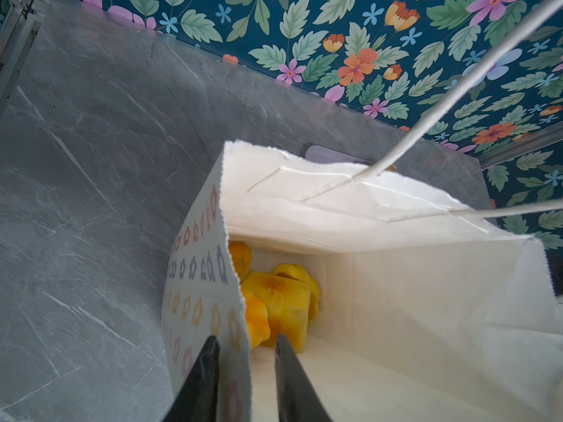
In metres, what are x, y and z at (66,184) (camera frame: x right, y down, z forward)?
(-0.280, -0.032, 0.271)

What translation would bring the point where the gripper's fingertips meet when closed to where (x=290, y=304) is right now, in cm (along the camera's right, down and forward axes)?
(2.3, 5.2, 18.8)

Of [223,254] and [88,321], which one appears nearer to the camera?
[223,254]

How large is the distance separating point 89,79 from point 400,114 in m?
0.691

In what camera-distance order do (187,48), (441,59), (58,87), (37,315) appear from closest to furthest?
(37,315) → (58,87) → (187,48) → (441,59)

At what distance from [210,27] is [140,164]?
0.284 m

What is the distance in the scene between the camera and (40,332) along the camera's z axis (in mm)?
223

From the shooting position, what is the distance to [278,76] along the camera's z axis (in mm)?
532

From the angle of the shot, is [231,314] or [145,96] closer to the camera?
[231,314]

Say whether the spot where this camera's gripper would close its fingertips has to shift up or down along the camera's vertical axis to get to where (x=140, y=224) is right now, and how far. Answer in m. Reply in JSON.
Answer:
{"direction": "up", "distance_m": 0.035}

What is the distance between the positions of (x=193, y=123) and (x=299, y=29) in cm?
26.1

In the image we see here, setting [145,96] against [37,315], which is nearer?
[37,315]

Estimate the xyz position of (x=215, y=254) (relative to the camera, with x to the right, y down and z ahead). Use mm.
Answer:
(-29, 18, 100)

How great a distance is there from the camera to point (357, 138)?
0.584 m

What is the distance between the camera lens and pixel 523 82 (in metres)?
0.603

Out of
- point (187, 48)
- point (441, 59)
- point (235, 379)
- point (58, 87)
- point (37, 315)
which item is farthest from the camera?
point (441, 59)

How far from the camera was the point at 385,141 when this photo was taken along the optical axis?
633 mm

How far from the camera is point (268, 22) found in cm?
43.0

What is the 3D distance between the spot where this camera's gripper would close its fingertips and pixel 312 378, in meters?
0.174

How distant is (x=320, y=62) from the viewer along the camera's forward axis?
1.680 ft

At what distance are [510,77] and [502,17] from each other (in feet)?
0.541

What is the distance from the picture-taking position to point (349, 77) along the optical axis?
0.552m

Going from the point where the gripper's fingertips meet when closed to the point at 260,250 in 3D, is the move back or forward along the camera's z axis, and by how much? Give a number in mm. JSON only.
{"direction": "forward", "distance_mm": 250}

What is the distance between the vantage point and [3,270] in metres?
0.220

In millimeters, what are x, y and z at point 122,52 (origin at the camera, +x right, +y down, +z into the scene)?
(-262, -244, 357)

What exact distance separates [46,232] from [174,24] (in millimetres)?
392

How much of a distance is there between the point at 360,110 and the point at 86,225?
638mm
